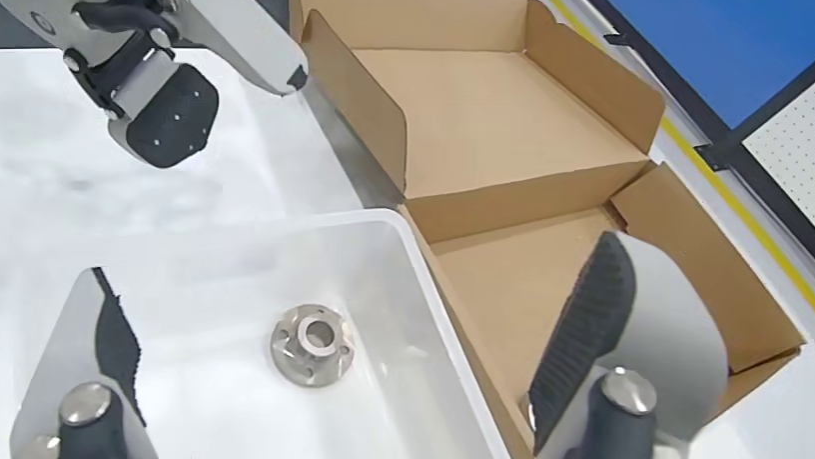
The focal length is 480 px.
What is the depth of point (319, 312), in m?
0.333
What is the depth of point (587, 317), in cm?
8.7
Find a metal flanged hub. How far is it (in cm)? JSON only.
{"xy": [311, 345], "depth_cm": 31.7}
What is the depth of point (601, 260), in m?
0.092
